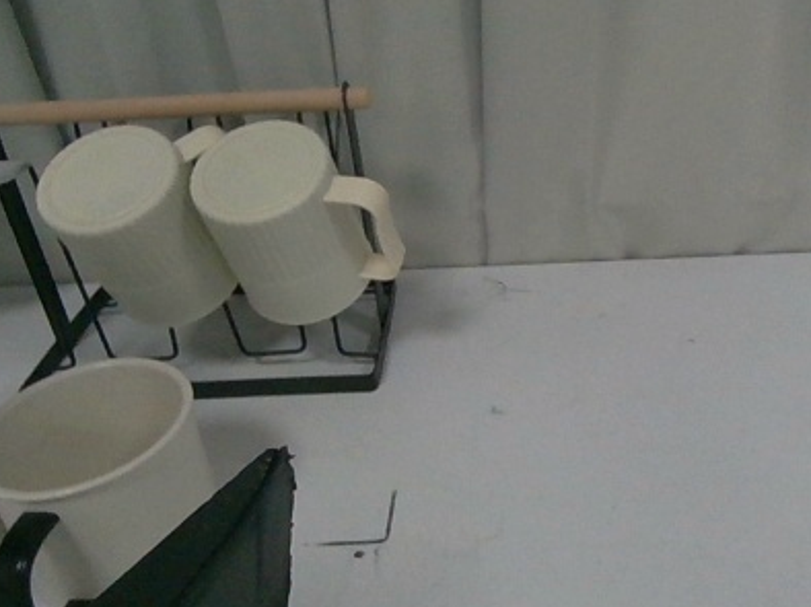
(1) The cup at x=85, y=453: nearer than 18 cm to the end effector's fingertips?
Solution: No
